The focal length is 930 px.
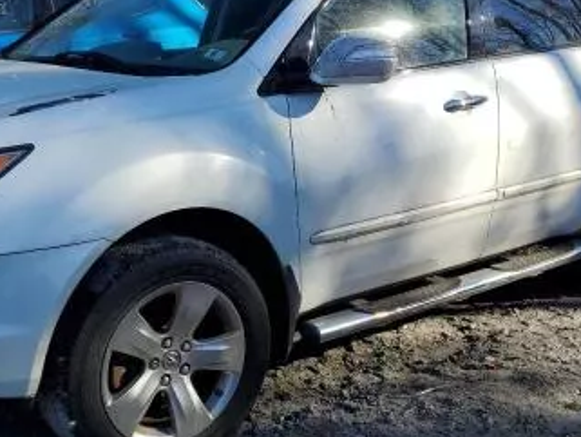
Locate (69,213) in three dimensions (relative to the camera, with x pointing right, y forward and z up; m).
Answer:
(-0.65, 2.68, 0.02)

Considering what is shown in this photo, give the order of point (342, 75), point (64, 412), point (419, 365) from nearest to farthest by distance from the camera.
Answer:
point (64, 412)
point (342, 75)
point (419, 365)

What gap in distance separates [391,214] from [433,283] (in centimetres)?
49

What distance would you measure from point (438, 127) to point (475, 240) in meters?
0.58

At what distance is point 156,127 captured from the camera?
9.63ft

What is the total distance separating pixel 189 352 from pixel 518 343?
6.09ft

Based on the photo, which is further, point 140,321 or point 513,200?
point 513,200

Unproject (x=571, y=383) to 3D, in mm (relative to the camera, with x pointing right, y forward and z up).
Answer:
(1131, 3866, -667)

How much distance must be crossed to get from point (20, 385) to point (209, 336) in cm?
70

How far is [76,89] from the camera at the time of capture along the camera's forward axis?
3125 mm

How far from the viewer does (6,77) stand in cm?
341

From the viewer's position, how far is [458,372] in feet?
12.9

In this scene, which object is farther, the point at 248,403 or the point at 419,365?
the point at 419,365

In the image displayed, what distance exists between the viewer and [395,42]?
12.1ft

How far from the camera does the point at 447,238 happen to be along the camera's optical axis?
3.88 meters

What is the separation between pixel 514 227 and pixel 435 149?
738mm

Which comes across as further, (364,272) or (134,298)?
(364,272)

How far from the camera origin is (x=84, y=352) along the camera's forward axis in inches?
108

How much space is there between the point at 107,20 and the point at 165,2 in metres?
0.27

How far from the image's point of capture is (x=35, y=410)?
120 inches

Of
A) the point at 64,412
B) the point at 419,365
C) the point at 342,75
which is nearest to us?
the point at 64,412

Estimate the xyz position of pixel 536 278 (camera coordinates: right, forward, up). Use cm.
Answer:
(136, 527, -33)

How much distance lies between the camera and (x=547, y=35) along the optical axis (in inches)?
172
